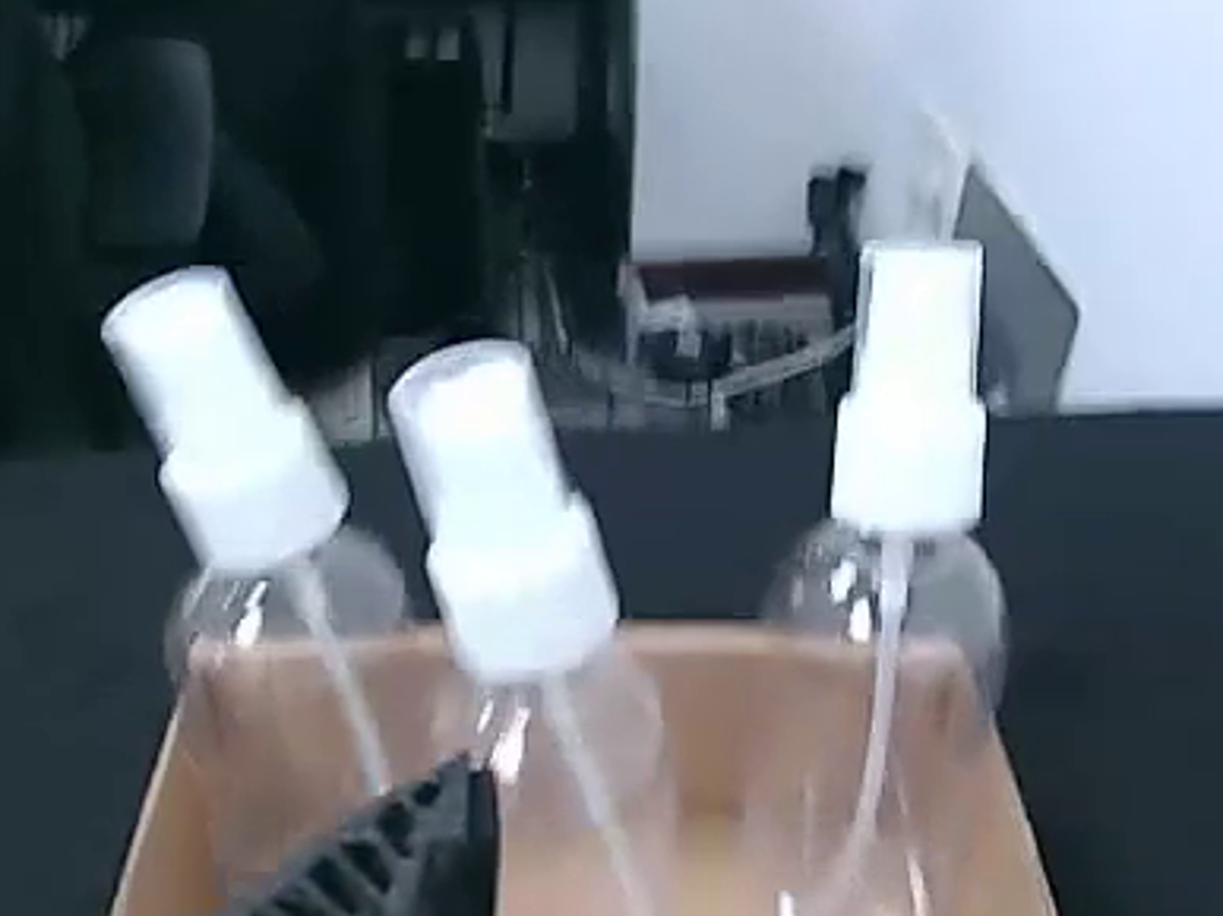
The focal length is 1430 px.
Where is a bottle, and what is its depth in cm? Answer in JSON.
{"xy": [889, 585], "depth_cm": 24.0}
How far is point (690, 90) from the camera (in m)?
1.364
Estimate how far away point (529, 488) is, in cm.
18.4
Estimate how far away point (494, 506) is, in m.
0.183
